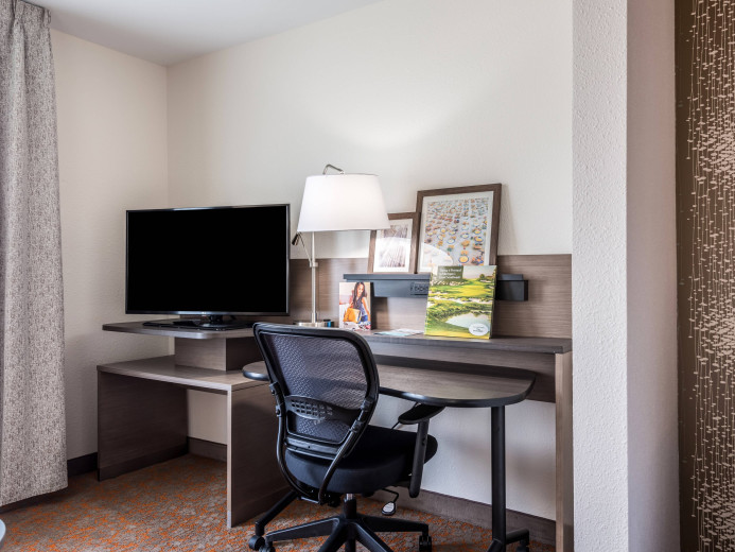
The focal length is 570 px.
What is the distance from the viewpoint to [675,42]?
2.06 m

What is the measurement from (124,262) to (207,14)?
1.47 m

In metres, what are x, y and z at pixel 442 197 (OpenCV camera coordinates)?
(0.34, -0.35, 2.52)

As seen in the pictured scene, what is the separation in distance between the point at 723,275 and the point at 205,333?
6.99ft

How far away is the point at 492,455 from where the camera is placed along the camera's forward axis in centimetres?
200

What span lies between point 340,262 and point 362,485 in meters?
1.28

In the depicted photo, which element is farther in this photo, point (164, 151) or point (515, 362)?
point (164, 151)

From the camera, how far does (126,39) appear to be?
124 inches

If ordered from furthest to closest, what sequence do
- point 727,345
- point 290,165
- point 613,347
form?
point 290,165, point 727,345, point 613,347

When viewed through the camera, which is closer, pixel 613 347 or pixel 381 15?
pixel 613 347

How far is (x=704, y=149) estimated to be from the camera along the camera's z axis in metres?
1.99

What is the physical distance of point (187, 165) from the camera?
11.4ft

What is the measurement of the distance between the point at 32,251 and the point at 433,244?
6.21 ft

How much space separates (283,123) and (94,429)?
6.52 feet

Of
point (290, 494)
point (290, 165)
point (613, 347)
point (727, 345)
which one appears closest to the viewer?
point (613, 347)

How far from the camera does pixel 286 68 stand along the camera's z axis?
3.06 meters

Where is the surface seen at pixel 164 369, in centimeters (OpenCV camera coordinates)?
(-103, 48, 293)

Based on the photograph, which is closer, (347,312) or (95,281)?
(347,312)

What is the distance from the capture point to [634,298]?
1624mm

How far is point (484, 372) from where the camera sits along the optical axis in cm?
233

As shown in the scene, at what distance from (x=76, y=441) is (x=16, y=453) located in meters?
0.49

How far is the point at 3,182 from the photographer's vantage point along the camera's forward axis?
2.62 metres

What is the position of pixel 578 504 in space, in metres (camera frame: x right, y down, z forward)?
(0.62, 0.67, 1.65)
